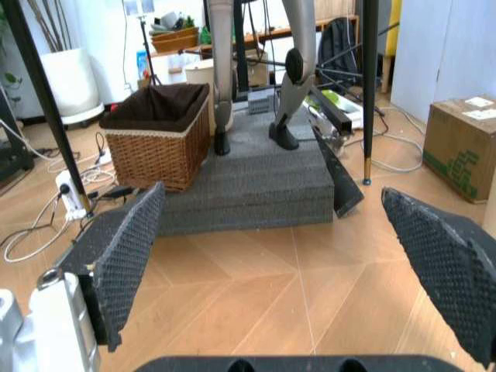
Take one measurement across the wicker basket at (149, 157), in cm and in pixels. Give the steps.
Physical span ≈ 43.0 cm
Edge pixels: (115, 169), (209, 139)
Span in the image = √((209 - 115)² + (169 - 139)²) = 99 px
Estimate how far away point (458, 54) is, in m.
1.152
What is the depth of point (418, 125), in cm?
141.2
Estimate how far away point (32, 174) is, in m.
1.597
